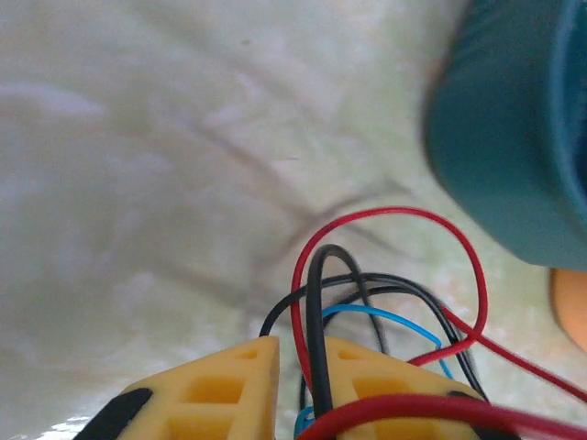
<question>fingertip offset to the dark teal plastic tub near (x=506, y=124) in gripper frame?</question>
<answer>right: 8.1 centimeters, up: 3.7 centimeters, forward: 7.4 centimeters</answer>
